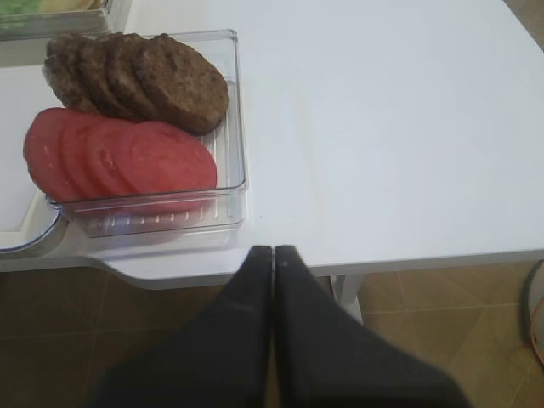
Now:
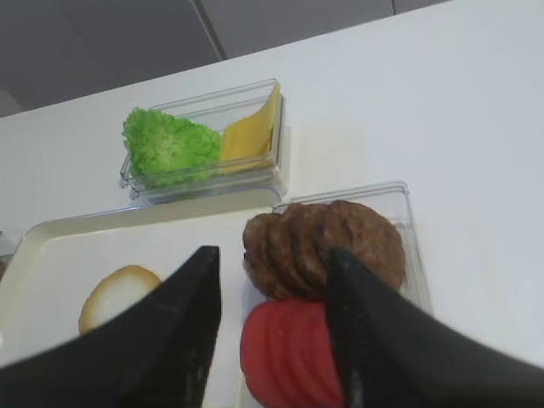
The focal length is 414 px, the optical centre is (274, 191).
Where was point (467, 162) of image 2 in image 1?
[296, 39]
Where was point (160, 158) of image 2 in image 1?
out of view
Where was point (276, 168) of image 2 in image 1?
[103, 11]
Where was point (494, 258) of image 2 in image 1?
[307, 108]
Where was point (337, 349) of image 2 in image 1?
on the gripper
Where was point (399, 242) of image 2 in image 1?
[224, 89]
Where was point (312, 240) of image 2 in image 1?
[130, 60]
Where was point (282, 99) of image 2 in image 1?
out of view
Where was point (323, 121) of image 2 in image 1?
out of view
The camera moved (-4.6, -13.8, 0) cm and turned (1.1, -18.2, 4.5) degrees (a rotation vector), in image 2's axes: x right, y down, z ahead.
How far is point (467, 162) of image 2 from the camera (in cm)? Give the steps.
Same point in image 1: (296, 39)
Lens distortion: small
Without the rotation = (296, 39) rotated by (-1.1, 18.2, -4.5) degrees = (421, 32)
Parallax in y = 32 - 162 = -130 px
Pixels from centre = 32 - 191 = -159 px
Depth = (focal length * move down - pixels from centre * move ahead) / parallax = (414 * (-13.8) - (-159) * 0) / (-130) = (-5713.2 - 0) / (-130) = -5713.2 / (-130) = 43.9 cm
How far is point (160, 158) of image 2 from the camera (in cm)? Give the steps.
Same point in image 1: out of view, so can't triangulate
Depth by eye ≈ 52.4 cm
